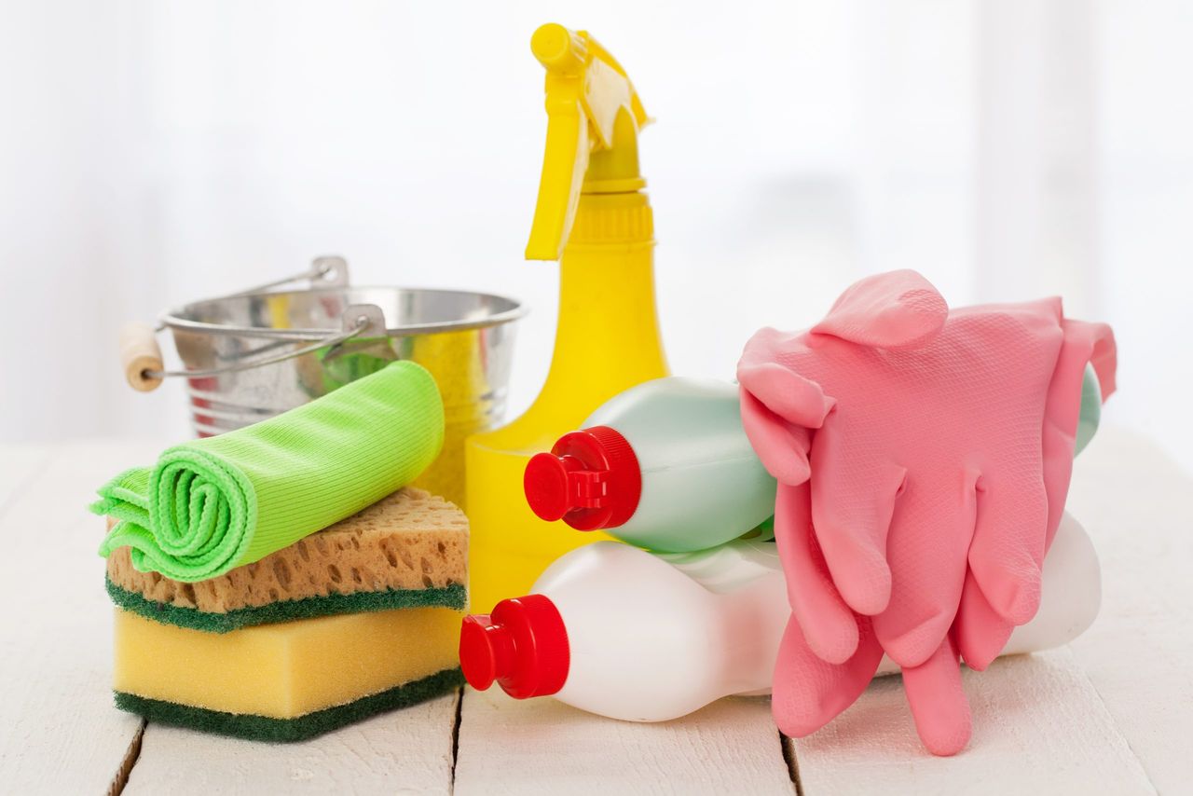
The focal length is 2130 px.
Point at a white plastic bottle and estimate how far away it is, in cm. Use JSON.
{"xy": [694, 624], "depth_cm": 82.1}
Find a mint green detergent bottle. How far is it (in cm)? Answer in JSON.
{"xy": [676, 467], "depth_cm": 82.6}
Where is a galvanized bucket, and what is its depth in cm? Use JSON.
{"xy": [341, 349], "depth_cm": 99.5}
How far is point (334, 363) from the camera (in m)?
1.00
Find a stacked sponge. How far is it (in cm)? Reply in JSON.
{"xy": [301, 628], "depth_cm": 82.4}
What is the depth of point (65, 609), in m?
1.02
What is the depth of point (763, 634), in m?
0.84
